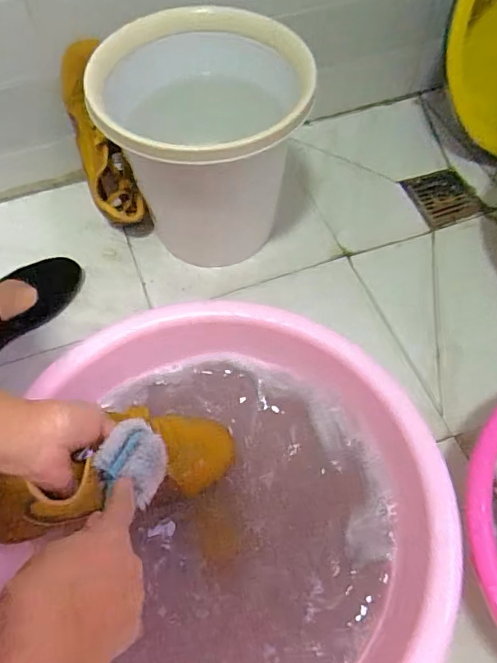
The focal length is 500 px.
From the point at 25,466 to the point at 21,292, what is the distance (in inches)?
13.56

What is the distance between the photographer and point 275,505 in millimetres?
517

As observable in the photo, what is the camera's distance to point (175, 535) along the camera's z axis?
1.653 feet

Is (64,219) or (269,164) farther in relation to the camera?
(64,219)

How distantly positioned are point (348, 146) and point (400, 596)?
2.272 ft

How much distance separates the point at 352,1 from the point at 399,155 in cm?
24.1

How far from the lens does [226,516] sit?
51.5cm

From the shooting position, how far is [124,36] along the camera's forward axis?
61.5cm

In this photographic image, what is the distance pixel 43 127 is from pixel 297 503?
0.613m

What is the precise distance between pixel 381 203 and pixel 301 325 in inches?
15.07

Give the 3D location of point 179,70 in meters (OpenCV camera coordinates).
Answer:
(-0.089, -0.334, 0.642)

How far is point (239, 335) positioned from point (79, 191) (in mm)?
442

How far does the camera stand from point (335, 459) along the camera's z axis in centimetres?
52.2

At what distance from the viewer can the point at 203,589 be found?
479mm

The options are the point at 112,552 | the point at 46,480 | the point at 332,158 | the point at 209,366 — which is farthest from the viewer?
the point at 332,158

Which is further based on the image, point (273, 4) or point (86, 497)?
point (273, 4)

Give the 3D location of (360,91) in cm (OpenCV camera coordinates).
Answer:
(19.4, -41.5, 86.7)

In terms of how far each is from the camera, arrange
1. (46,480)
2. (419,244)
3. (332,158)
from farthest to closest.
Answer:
(332,158)
(419,244)
(46,480)

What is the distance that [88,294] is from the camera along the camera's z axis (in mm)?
719

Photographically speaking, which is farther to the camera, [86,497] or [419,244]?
[419,244]

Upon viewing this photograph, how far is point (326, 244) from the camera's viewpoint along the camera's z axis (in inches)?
29.84

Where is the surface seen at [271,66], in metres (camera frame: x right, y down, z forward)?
(0.029, -0.323, 0.613)

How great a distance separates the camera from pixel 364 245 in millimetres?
763
